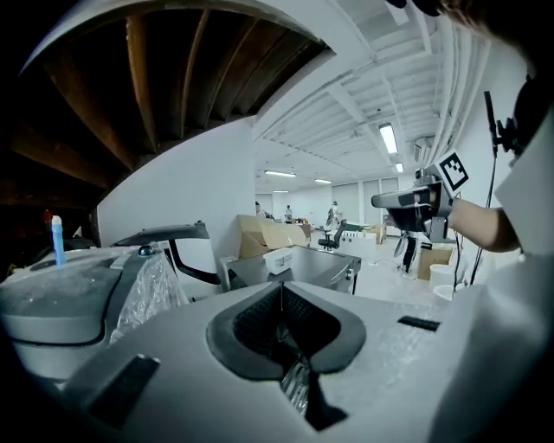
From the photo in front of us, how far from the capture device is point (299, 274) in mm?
585

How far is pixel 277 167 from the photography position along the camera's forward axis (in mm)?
4124

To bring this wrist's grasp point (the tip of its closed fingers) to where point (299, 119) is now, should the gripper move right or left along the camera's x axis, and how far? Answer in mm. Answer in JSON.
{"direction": "right", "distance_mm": 321}

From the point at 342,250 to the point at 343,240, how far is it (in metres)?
0.293

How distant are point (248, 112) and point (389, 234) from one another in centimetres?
643.4

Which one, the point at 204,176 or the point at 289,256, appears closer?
the point at 289,256

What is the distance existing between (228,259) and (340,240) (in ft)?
10.986

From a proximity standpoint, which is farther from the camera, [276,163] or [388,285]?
[276,163]

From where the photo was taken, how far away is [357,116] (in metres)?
1.363

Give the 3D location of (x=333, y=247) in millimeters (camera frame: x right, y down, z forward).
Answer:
(1501, 771, 3437)

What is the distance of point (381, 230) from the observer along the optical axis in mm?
4022

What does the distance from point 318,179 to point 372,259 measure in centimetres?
356.2

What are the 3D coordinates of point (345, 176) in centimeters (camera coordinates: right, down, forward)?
(286.2, -184.1, 516.4)

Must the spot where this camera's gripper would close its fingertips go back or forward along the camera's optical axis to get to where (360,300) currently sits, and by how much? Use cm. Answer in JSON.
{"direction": "back", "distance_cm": 4.8}

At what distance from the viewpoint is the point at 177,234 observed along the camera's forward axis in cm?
72.2

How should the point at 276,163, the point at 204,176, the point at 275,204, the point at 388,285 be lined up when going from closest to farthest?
1. the point at 204,176
2. the point at 388,285
3. the point at 276,163
4. the point at 275,204

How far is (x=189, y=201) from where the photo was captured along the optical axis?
1172 millimetres

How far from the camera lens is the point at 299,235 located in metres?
1.325

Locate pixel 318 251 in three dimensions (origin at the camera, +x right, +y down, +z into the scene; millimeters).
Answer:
(281, 229, 898)

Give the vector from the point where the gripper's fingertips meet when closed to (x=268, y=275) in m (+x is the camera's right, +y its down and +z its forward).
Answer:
(-0.060, 0.217, 0.485)

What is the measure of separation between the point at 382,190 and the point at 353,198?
1.334 meters

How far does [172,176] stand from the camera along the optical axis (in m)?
1.031

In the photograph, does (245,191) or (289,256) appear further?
(245,191)

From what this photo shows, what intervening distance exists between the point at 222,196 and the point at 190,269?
89.5cm

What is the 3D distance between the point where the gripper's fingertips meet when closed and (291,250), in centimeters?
56.8

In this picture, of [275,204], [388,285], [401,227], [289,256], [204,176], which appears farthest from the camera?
[275,204]

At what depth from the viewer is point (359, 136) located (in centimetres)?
165.3
